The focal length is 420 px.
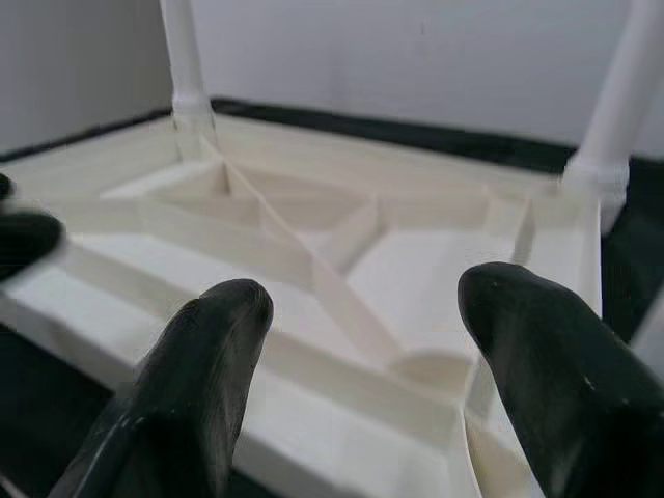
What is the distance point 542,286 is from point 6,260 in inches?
6.86

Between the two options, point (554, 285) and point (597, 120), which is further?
point (597, 120)

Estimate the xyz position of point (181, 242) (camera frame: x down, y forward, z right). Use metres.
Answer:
(-0.002, 0.311, -0.112)

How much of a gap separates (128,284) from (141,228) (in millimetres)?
102

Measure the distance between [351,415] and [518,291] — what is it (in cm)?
12.7

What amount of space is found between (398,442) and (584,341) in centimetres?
12.7

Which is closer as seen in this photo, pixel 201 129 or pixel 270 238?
pixel 270 238

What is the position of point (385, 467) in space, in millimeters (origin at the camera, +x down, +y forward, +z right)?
(87, 164, 21)

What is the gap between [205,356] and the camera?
0.213 feet

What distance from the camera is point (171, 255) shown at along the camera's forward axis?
301 mm

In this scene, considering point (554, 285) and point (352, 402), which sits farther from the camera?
point (352, 402)

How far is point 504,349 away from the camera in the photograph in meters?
0.08

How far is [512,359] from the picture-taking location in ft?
0.27

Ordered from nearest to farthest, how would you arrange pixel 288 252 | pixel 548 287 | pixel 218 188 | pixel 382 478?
pixel 548 287
pixel 382 478
pixel 288 252
pixel 218 188

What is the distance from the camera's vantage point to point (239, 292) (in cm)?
8.9

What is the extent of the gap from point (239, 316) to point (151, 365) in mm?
18

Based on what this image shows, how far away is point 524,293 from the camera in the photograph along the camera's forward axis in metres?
0.08

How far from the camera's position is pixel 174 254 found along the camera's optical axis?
30.3 centimetres

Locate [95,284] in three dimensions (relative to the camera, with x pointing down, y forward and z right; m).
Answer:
(0.024, 0.253, -0.143)

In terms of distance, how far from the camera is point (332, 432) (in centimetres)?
17.8

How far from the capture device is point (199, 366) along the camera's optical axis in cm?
6.3

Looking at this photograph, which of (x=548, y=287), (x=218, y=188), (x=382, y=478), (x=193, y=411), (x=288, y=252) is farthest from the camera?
(x=218, y=188)
